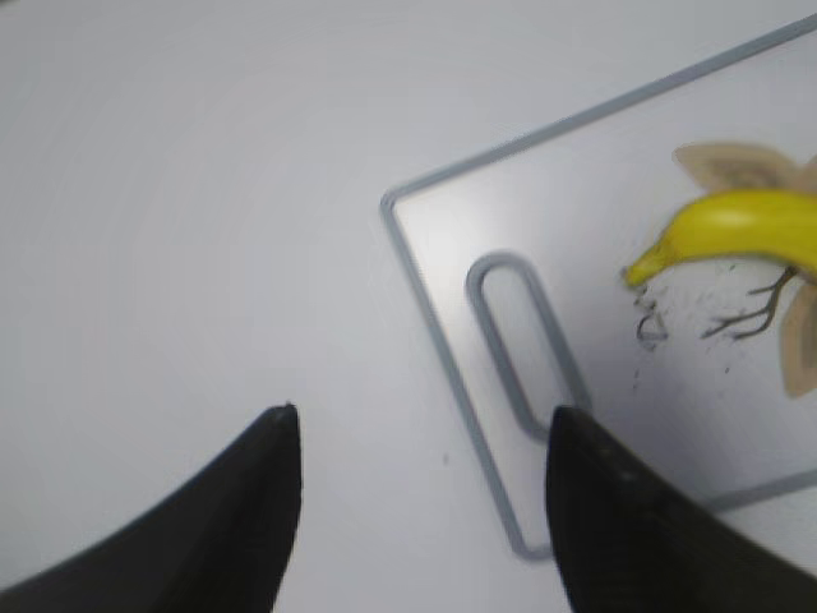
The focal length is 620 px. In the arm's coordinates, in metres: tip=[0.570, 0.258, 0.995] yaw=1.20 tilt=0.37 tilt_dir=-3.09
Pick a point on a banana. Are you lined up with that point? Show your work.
Banana: pixel (742, 222)
Where the gripper would land: (480, 339)
Gap right in the picture ≈ 0.121 m
Gap up in the picture ≈ 0.062 m
Picture right, in the arm's axes = (cos(yaw), sin(yaw)) = (cos(1.20), sin(1.20)) = (0.362, 0.932)
Picture up, in the arm's axes = (-sin(yaw), cos(yaw)) = (-0.932, 0.362)
Move = gap right × picture right + gap up × picture up = 0.121 × (0.362, 0.932) + 0.062 × (-0.932, 0.362) = (-0.014, 0.135) m
Target = tip + move = (0.570, 0.258) + (-0.014, 0.135) = (0.556, 0.393) m
Length of the move = √((-0.014)² + 0.135²) = 0.136 m
Lined up (within 0.02 m)? 0.136 ≥ 0.02, so no
